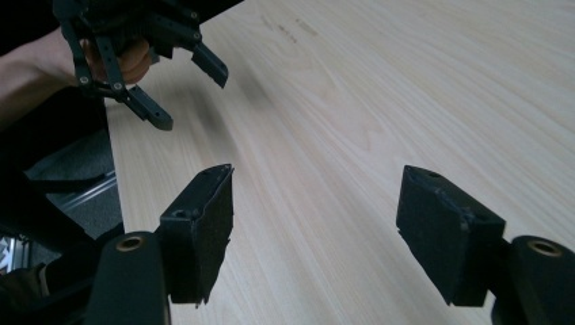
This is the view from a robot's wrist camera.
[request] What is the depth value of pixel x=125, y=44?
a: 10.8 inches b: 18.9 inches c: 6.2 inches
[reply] a: 10.8 inches
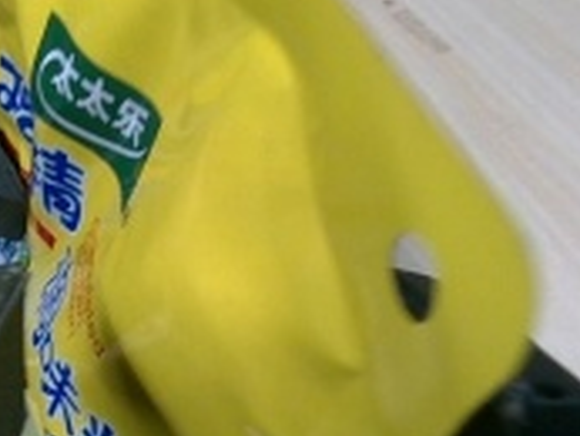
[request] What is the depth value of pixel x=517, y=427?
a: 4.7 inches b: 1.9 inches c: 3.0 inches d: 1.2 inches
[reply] c: 3.0 inches
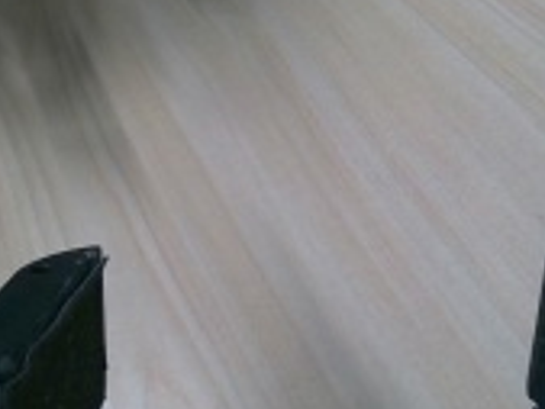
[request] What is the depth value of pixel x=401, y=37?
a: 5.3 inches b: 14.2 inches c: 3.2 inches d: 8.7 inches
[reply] d: 8.7 inches
